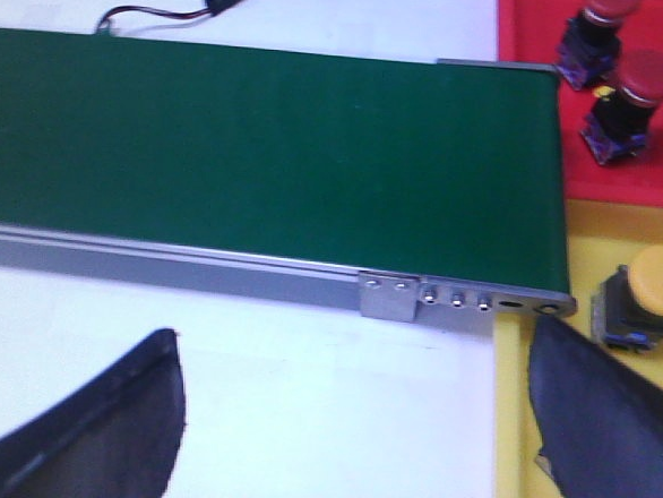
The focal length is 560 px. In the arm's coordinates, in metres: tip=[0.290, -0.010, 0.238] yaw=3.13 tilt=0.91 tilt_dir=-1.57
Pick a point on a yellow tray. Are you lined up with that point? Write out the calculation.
Yellow tray: at (593, 221)
Going straight down, the gripper lands at: (375, 485)
Offset right in the image ≈ 0.147 m
Offset up in the image ≈ 0.153 m
Image right, in the arm's axes = (cos(yaw), sin(yaw)) = (cos(3.13), sin(3.13)) = (-1.000, 0.012)
Image up, in the arm's axes = (-sin(yaw), cos(yaw)) = (-0.012, -1.000)
Move = offset right × image right + offset up × image up = 0.147 × (-1.000, 0.012) + 0.153 × (-0.012, -1.000) = (-0.149, -0.151) m
New position = tip + move = (0.290, -0.010) + (-0.149, -0.151) = (0.141, -0.161) m
Length of the move = √((-0.149)² + (-0.151)²) = 0.212 m
Lined up (within 0.02 m)? 0.212 ≥ 0.02, so no
